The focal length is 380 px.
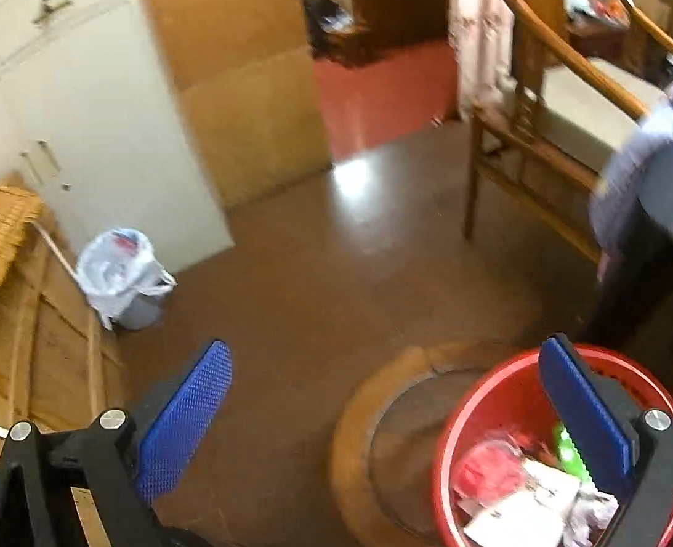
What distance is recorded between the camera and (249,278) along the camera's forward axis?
1148 mm

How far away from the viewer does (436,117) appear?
6.069 ft

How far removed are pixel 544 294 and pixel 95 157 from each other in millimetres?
1274

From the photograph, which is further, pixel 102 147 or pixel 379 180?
pixel 379 180

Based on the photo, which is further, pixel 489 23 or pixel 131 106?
pixel 489 23

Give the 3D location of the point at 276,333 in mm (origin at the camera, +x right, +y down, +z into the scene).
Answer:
(-162, 162, 1004)

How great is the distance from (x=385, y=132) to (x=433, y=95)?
508mm

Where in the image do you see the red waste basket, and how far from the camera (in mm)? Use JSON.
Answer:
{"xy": [506, 413], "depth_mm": 305}

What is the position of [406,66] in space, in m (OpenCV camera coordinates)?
(0.471, -1.478, 2.401)

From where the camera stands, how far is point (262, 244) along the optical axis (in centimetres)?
124.0

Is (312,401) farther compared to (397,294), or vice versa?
(397,294)

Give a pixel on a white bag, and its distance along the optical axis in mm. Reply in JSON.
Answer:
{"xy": [124, 273], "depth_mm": 962}

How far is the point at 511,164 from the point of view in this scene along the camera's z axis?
0.840 meters

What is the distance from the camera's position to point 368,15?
2515mm

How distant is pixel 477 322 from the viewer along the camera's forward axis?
921 mm

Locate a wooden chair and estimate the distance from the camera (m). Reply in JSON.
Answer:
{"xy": [545, 97], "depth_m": 0.640}

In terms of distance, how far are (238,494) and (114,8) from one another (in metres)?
1.131

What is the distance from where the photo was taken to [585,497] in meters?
0.220

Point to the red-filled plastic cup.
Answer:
(487, 473)

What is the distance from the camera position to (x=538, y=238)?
1047 millimetres

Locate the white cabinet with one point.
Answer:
(47, 85)

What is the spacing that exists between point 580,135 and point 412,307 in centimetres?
60.1
